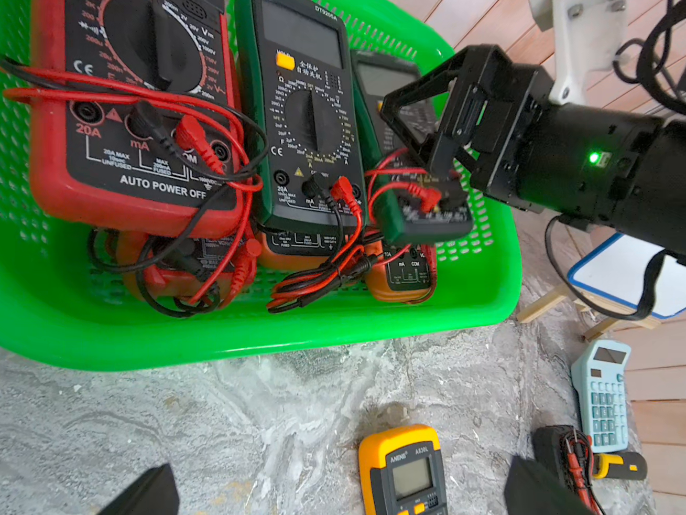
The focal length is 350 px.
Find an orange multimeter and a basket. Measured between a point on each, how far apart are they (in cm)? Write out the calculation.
Orange multimeter: pixel (411, 499), depth: about 27.0 cm
Basket: pixel (173, 346), depth: about 14.7 cm
Gap across the image: about 18.1 cm
Depth gap = 27.0 - 14.7 = 12.3 cm
Straight-line distance = sqrt(gap across the image^2 + depth gap^2) = sqrt(18.1^2 + 12.3^2) = 21.9 cm
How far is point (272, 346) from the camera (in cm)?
17.1
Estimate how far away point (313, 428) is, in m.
0.273
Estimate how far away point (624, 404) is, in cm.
53.5
